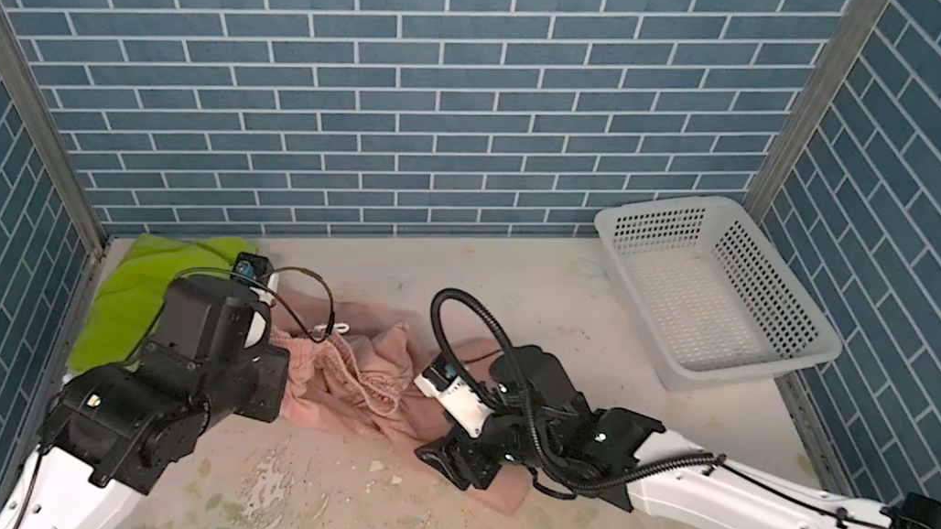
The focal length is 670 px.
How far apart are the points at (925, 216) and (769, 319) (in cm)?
28.4
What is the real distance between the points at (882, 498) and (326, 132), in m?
0.97
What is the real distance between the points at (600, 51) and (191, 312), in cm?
78.1
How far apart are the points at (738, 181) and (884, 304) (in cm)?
35.4
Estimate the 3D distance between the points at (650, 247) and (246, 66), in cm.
75.3
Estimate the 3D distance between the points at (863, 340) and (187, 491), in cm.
97.4
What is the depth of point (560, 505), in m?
0.92
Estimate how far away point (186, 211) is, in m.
1.25
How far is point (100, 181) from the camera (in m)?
1.20
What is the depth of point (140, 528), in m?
0.90
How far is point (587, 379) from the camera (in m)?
1.06
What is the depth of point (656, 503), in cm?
56.8
